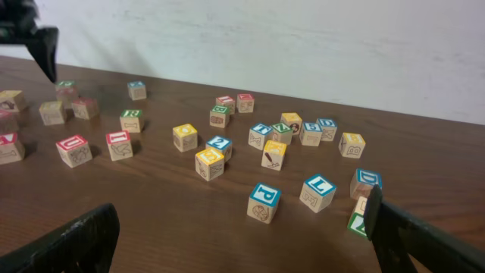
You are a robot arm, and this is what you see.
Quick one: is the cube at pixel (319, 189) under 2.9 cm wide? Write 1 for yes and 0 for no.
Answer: 0
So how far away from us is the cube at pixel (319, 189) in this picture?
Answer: approx. 30.2 cm
